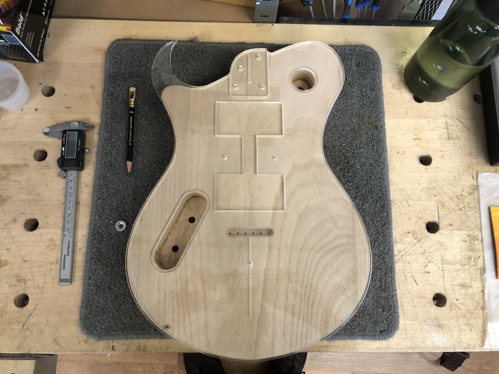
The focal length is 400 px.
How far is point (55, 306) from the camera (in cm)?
53.3
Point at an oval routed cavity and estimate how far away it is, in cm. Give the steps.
Location: (180, 230)
Edge pixels: (161, 268), (199, 195)
Span in the image = sqrt((199 - 161)^2 + (268 - 195)^2) = 82 px
Physical span ≈ 11.1 cm
Distance = focal length * physical span / span in the image = 400 * 11.1 / 82 = 54.1 cm
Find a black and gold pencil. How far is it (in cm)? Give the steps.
Location: (130, 127)
Edge pixels: (128, 171), (132, 87)
Span in the image = sqrt((132 - 128)^2 + (171 - 87)^2) = 84 px
Physical span ≈ 12.5 cm
Distance = focal length * physical span / span in the image = 400 * 12.5 / 84 = 59.5 cm
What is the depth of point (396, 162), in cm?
58.7
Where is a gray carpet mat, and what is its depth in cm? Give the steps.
Location: (154, 156)
Edge pixels: (95, 184), (386, 169)
Span in the image = sqrt((386 - 95)^2 + (184 - 169)^2) = 291 px
Physical span ≈ 42.5 cm
Distance = focal length * physical span / span in the image = 400 * 42.5 / 291 = 58.4 cm
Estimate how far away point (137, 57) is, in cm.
61.4
